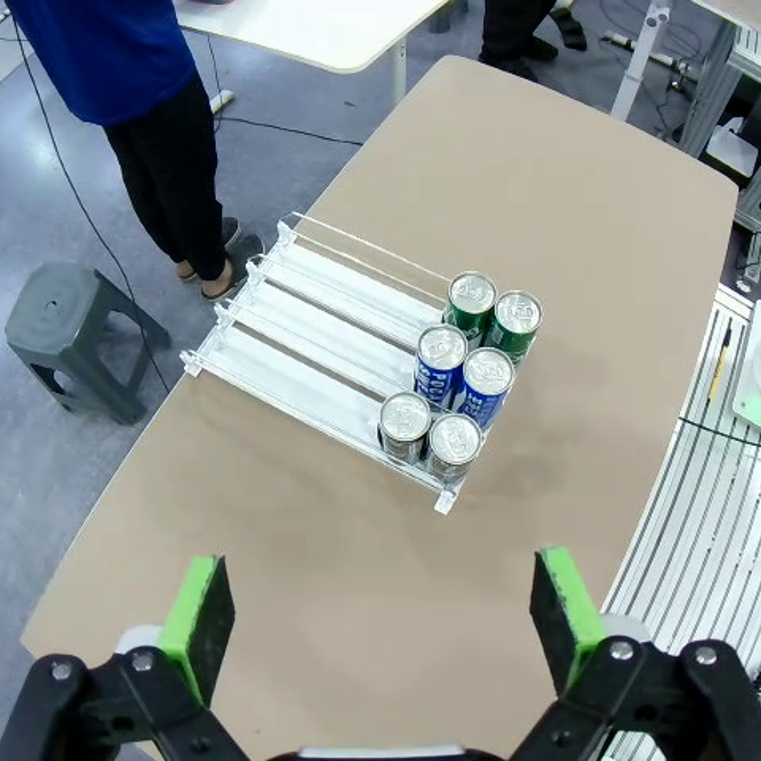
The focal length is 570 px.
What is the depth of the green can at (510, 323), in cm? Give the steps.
Physical size ≈ 4.8 cm
Opposite edges: (493, 316), (535, 334)
Size in pixels = √((535 - 493)² + (334 - 316)²) = 46 px
Distance = focal length · physical size / size in pixels = 570 · 4.8 / 46 = 59.5 cm
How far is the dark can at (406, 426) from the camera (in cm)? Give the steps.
Physical size ≈ 4.7 cm
Opposite edges: (379, 419), (425, 432)
Size in pixels = √((425 - 379)² + (432 - 419)²) = 48 px
Distance = focal length · physical size / size in pixels = 570 · 4.7 / 48 = 55.8 cm
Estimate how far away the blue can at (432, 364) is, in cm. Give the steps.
Physical size ≈ 4.2 cm
Opposite edges: (417, 362), (459, 369)
Size in pixels = √((459 - 417)² + (369 - 362)²) = 43 px
Distance = focal length · physical size / size in pixels = 570 · 4.2 / 43 = 55.7 cm
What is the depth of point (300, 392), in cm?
70.2
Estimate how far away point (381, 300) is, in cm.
74.5
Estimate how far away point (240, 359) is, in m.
0.718
